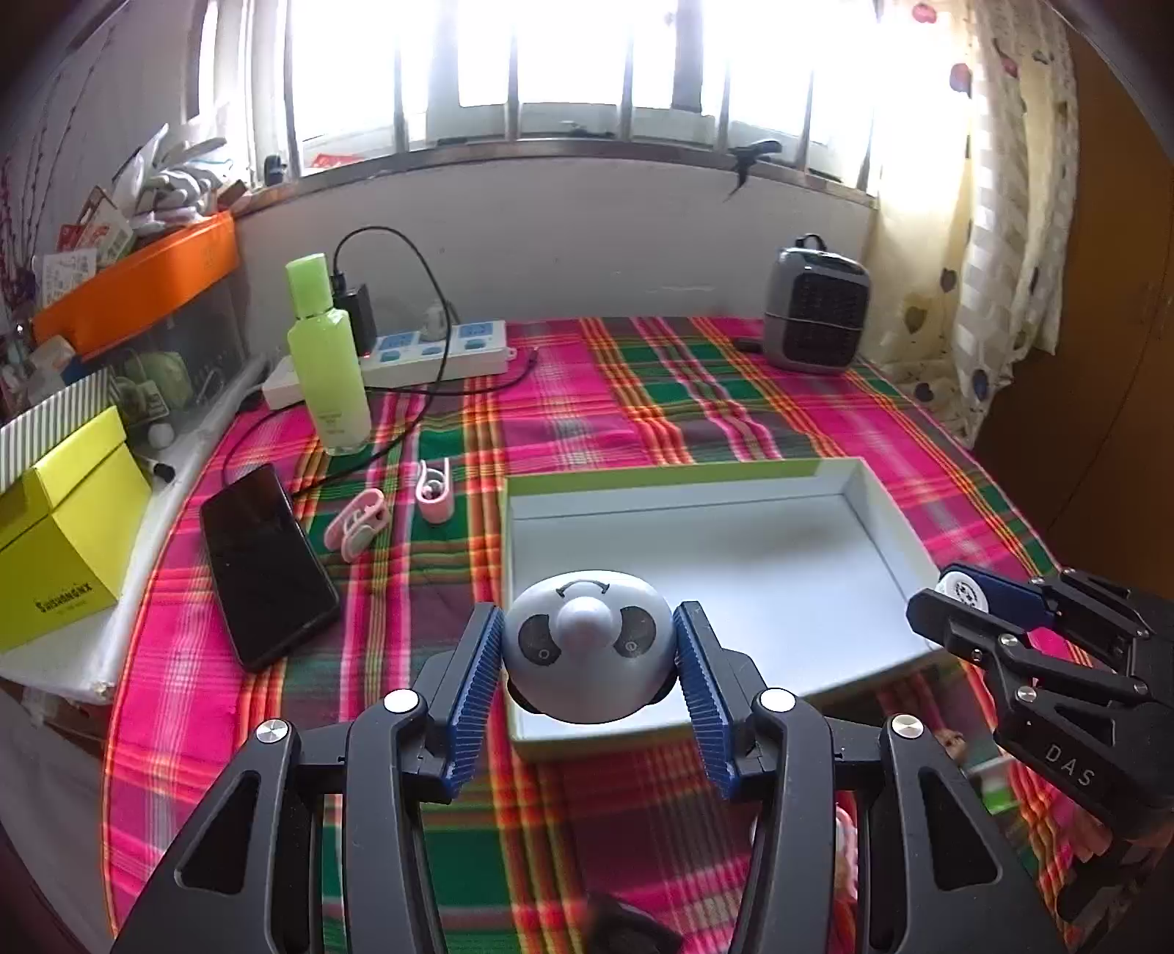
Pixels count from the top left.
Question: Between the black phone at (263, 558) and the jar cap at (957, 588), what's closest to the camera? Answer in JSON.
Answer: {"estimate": "jar cap"}

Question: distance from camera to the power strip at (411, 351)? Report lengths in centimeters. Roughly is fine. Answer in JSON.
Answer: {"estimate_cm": 39}

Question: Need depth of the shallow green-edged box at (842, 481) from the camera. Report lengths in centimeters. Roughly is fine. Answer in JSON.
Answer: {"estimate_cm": 29}

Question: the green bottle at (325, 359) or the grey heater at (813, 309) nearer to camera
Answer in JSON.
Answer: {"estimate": "green bottle"}

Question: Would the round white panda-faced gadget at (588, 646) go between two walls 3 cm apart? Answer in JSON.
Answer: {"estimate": false}

